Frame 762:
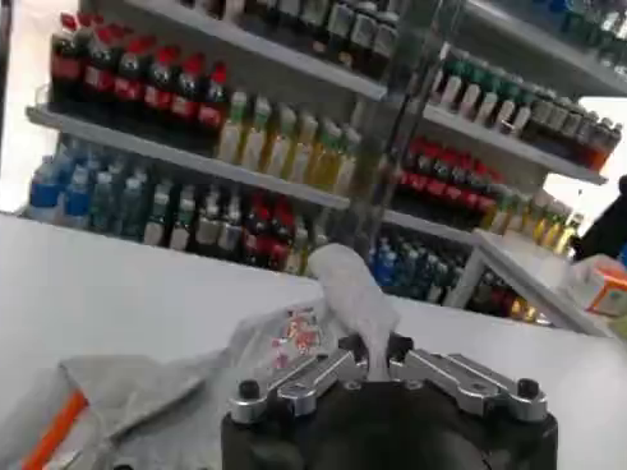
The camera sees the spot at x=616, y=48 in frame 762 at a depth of 143.5 cm.
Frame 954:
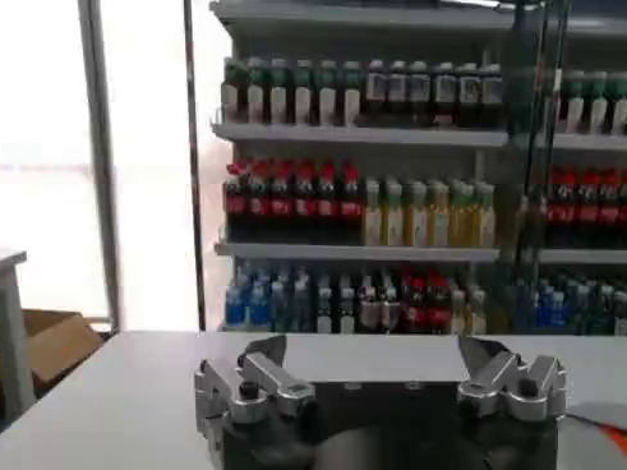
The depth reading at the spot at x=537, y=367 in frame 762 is 56.9 cm.
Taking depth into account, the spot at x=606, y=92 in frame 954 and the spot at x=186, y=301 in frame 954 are 192.2 cm apart.
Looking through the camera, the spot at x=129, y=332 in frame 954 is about 58.2 cm away.
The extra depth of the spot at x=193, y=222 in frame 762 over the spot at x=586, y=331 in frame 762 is 47.9 cm.
